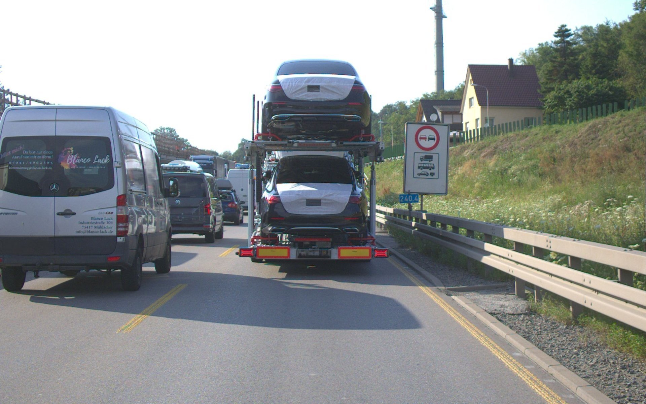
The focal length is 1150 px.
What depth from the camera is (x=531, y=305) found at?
565 inches

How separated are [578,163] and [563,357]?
5755 cm

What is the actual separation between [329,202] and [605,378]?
33.2 feet

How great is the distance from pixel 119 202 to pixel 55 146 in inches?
43.5

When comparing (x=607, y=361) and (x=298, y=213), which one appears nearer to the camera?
(x=607, y=361)

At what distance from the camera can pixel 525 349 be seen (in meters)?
10.6

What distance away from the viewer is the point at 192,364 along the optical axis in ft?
32.1

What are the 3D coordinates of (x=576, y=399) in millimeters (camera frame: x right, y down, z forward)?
(1831, 1436, 8265)

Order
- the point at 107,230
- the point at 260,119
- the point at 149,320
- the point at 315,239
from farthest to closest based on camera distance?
1. the point at 260,119
2. the point at 315,239
3. the point at 107,230
4. the point at 149,320

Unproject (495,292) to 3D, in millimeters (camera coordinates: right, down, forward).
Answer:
(2596, 1397, 17093)

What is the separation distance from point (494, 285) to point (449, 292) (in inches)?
39.4

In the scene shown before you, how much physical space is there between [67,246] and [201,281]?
3.81 meters

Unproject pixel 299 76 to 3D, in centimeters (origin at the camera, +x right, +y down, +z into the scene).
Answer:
(-35, -199, 1910)

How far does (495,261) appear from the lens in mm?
16376

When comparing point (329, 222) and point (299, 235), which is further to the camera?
point (299, 235)

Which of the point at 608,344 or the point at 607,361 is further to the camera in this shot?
the point at 608,344

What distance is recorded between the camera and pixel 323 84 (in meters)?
18.9

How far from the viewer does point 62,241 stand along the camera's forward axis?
15.1 m

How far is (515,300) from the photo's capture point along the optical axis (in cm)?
1490

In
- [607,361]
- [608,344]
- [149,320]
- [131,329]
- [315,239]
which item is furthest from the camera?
[315,239]

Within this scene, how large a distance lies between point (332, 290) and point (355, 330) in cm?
493

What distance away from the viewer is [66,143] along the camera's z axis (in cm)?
1510

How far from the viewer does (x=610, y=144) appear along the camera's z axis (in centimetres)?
6430
